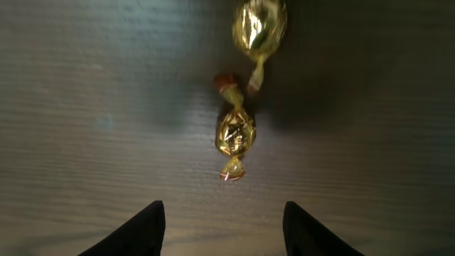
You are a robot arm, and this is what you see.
Seen from the hand camera, aiming at the gold candy at (236,135) calls for a shift up.
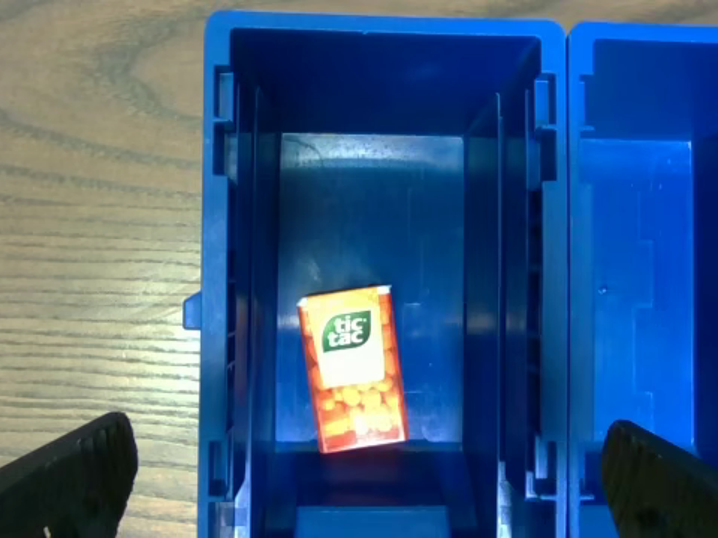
Seen from the hand camera, aiming at the blue tray at (558,178) calls for a shift up.
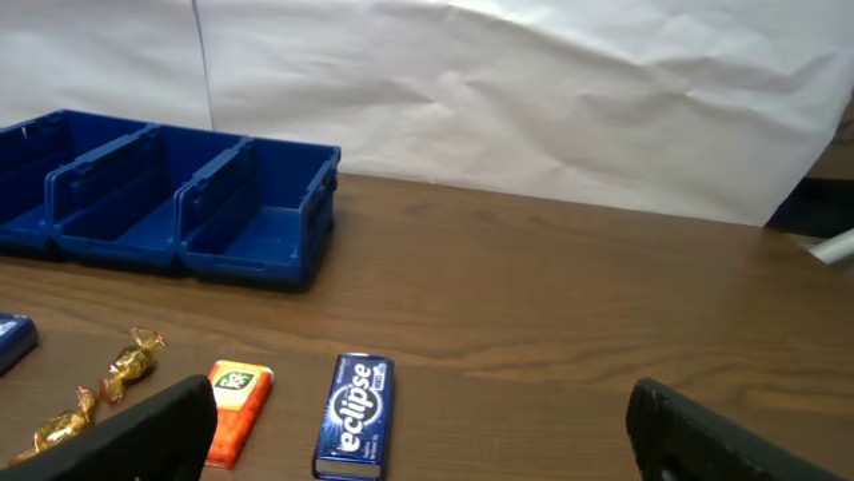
Seen from the hand camera, aiming at the blue mint pack calls for a shift down.
